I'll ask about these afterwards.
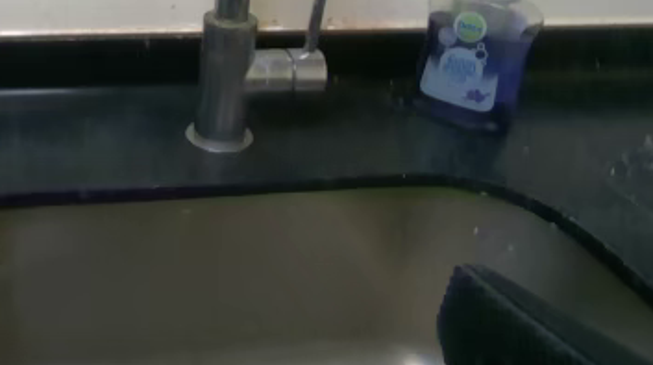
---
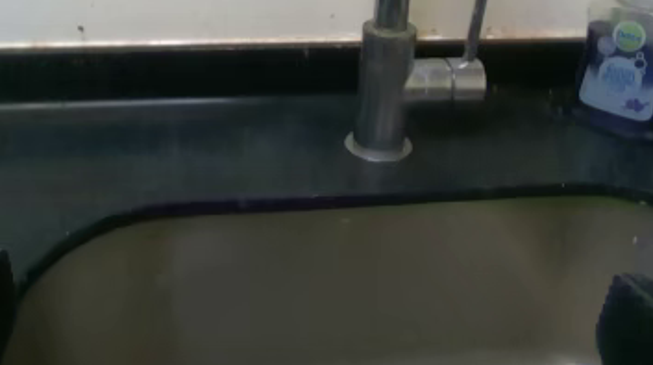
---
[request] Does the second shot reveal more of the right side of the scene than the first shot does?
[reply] no
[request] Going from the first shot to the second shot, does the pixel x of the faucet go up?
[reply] yes
